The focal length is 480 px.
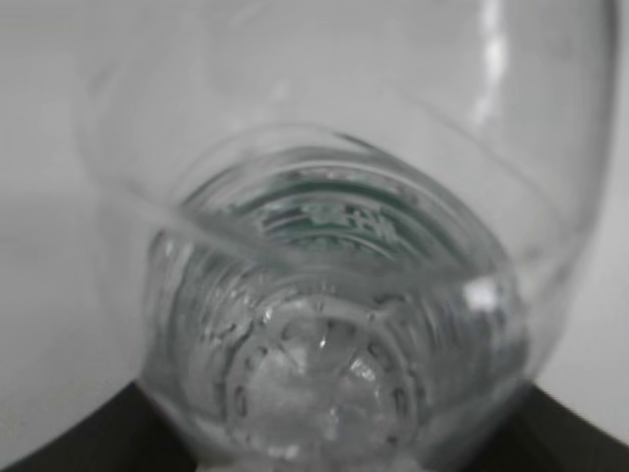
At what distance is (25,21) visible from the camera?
286 millimetres

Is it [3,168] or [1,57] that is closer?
[3,168]

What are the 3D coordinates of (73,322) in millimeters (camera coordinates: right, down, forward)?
(-85, 36, 172)

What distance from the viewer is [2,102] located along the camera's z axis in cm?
24.2

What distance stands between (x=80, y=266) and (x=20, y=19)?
0.189 meters

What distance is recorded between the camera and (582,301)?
17.4 centimetres

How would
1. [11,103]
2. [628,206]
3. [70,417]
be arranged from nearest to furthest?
[70,417] → [628,206] → [11,103]

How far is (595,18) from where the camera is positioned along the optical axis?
283 millimetres

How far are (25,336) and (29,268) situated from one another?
0.028 meters

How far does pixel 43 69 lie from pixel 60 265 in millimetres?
129

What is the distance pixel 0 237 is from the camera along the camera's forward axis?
194 mm

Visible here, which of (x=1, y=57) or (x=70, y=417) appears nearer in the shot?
(x=70, y=417)

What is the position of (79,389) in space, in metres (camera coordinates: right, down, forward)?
(-0.076, 0.055, 0.158)

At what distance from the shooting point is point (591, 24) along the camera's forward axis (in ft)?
0.922

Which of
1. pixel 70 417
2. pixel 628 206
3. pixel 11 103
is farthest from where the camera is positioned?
pixel 11 103

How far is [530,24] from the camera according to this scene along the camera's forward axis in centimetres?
28.5

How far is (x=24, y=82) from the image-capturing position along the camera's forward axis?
25.2 centimetres

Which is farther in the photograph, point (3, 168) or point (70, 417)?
point (3, 168)

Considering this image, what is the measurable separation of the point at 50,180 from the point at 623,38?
31.2cm

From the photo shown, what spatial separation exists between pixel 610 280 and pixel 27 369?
8.10 inches

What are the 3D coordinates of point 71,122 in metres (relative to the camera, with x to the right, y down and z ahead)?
(-0.119, -0.048, 0.239)

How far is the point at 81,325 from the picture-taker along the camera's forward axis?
0.561ft
